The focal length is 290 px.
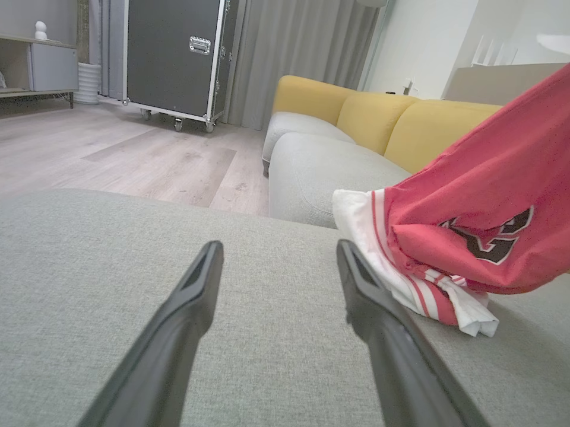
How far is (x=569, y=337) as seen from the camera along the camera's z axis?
1.035 feet

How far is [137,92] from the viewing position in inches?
91.48

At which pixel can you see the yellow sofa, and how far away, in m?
(373, 113), 1.912 m

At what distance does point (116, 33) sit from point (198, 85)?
4.637 ft

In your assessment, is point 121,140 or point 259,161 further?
point 259,161

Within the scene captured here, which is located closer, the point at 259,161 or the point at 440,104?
the point at 440,104

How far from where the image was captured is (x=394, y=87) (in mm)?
2435

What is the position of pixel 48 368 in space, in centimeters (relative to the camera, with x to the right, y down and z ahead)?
(-14.5, 9.6, 16.5)

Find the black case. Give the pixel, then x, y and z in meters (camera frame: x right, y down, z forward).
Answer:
(171,54), at (-0.871, -1.230, 2.240)

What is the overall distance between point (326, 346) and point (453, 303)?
0.405 feet

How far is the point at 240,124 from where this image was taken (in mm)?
3501

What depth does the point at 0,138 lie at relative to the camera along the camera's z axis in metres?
1.446

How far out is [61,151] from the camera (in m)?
1.469

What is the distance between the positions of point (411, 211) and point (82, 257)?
1.038 ft

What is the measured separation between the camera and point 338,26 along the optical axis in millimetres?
3195

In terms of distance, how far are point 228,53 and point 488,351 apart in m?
3.155

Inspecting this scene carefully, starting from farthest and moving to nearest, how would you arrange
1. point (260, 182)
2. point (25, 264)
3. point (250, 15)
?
point (250, 15)
point (260, 182)
point (25, 264)

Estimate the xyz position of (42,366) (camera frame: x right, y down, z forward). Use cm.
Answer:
(-15.0, 9.4, 16.5)

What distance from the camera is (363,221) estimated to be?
1.008 ft
